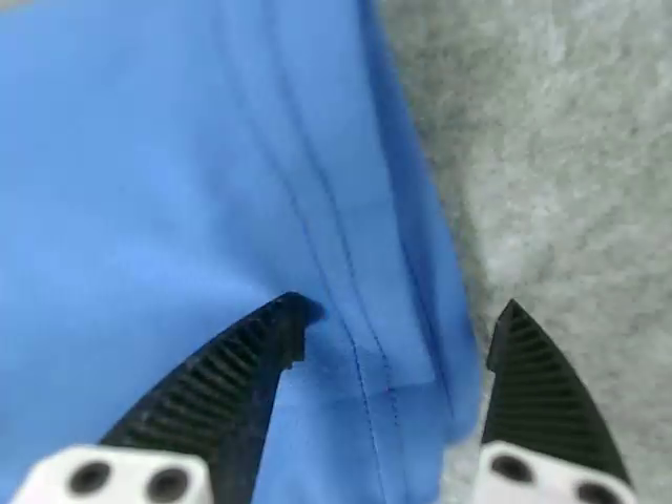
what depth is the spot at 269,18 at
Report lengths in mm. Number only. 93
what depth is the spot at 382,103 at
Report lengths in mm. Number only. 101
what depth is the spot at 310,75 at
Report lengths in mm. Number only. 98
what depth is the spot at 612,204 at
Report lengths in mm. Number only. 111
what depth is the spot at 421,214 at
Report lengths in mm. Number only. 112
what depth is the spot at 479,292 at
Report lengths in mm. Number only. 124
